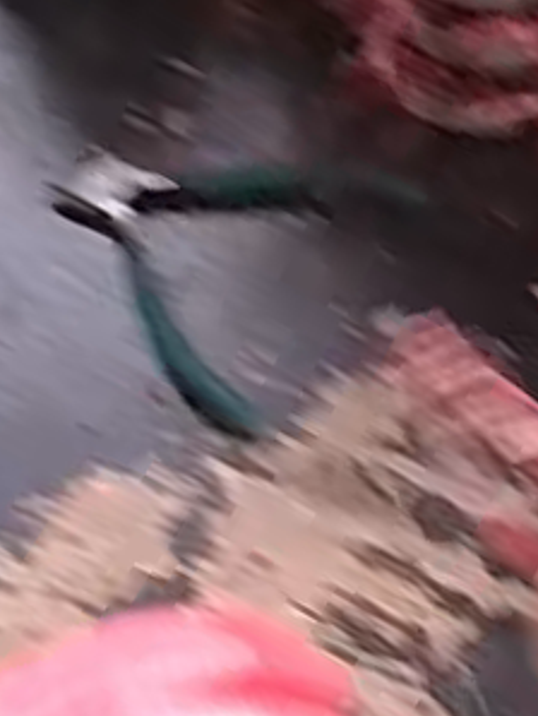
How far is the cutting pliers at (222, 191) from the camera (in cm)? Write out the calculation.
Edge pixels: (50, 200), (423, 200)
Physical size across the view ≈ 15.1 cm
Size in pixels = 423 − 50 = 373 px
Focal length ≈ 1410 px
Distance = focal length × physical size ÷ size in pixels = 1410 × 15.1 ÷ 373 = 57.1 cm
